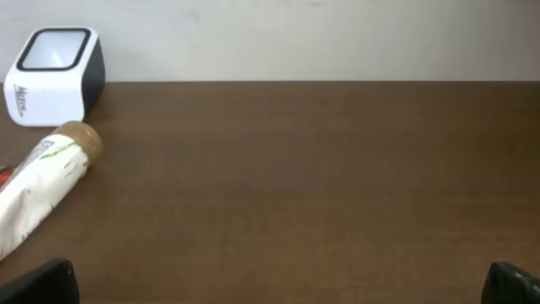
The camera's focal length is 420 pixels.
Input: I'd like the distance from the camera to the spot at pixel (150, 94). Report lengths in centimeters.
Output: 58.4 cm.
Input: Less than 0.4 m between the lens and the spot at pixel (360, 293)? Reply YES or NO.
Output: YES.
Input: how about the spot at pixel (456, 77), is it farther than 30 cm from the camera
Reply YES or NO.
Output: YES.
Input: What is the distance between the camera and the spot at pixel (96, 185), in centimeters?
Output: 40.8 cm.
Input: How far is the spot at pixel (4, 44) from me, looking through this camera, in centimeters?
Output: 59.6 cm.
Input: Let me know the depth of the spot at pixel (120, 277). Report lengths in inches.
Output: 12.3 in.
